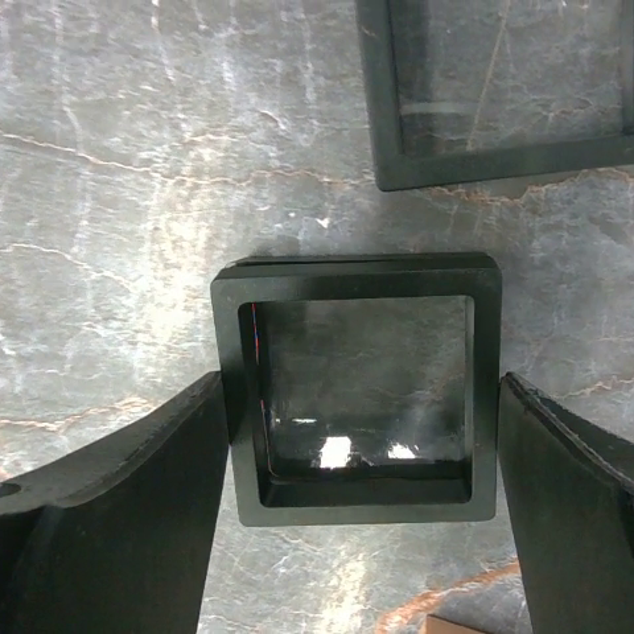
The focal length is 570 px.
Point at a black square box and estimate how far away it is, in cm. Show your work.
Pixel: (440, 489)
Endpoints: (355, 257), (361, 522)
Size in pixels = √((361 − 355)² + (522 − 257)²) = 265 px
Physical size ≈ 7.0 cm
Distance = focal length × physical size ÷ size in pixels = 570 × 7.0 ÷ 265 = 15.1 cm
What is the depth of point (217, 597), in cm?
19.3
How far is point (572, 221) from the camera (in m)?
0.150
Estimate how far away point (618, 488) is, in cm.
7.7
